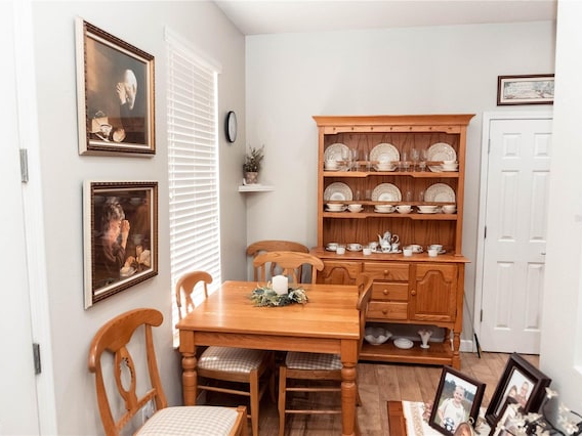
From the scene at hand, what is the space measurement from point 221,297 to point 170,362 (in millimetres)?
512

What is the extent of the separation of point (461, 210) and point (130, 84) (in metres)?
2.72

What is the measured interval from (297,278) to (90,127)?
214cm

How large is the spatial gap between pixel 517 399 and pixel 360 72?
3.18 metres

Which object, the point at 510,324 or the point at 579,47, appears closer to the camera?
the point at 579,47

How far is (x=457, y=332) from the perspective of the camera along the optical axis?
3.49 meters

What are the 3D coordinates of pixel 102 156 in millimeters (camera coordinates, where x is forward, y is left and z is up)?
(1802, 799, 263)

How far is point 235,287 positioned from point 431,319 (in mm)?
1667

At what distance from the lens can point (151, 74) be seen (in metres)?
2.14

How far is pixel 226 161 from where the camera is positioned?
11.5ft

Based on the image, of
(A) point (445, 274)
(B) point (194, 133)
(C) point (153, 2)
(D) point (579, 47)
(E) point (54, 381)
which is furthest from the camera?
(A) point (445, 274)

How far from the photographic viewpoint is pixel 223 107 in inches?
135

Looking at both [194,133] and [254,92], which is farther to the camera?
[254,92]

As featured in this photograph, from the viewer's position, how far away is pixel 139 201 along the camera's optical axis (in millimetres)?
2083

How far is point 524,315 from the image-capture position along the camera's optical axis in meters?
3.85

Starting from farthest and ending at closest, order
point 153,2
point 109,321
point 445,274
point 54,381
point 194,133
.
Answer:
1. point 445,274
2. point 194,133
3. point 153,2
4. point 109,321
5. point 54,381

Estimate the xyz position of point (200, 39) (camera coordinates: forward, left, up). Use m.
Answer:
(2.88, 0.61, 1.21)

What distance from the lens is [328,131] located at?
3633 millimetres

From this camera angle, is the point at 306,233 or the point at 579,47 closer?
the point at 579,47

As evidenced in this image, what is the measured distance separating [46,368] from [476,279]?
3.48m

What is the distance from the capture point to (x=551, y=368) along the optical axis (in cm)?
133

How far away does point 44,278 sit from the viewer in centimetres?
147

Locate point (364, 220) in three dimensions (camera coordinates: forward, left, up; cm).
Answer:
(397, -68, -2)
